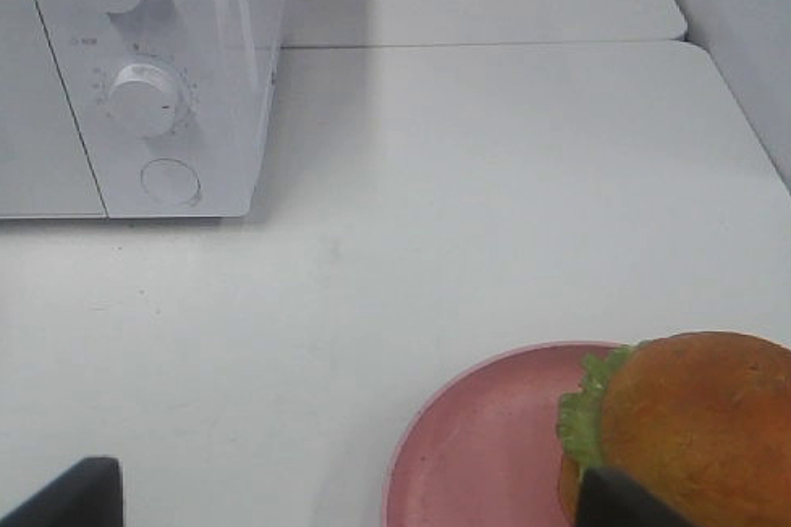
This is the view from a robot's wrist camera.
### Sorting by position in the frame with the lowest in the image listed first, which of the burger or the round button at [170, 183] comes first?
The burger.

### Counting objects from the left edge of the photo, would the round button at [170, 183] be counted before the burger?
Yes.

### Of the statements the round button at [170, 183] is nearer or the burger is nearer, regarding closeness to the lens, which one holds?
The burger is nearer.

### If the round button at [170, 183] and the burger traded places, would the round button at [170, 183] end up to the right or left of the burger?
Right.

